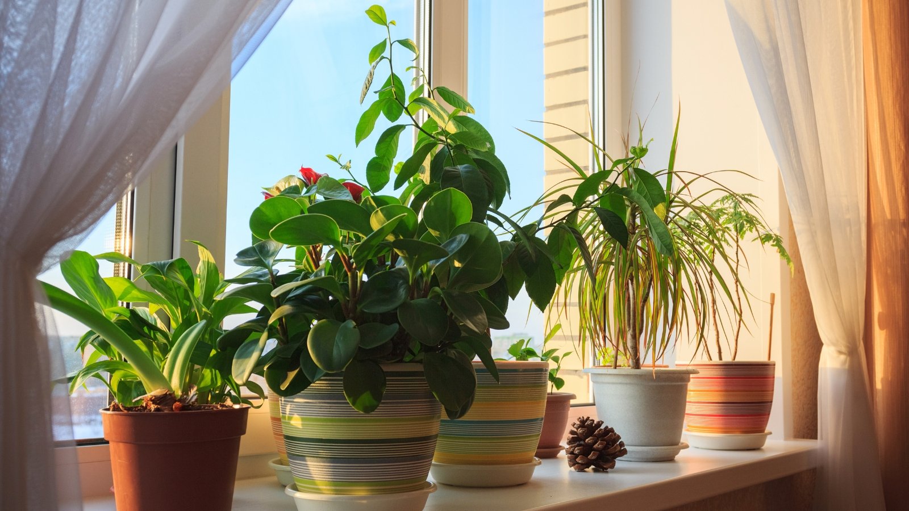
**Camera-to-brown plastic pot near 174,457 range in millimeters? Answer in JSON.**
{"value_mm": 1011}

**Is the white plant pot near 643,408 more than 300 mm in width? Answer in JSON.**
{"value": false}

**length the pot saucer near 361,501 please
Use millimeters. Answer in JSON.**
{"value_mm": 131}

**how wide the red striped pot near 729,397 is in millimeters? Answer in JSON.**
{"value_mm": 125}

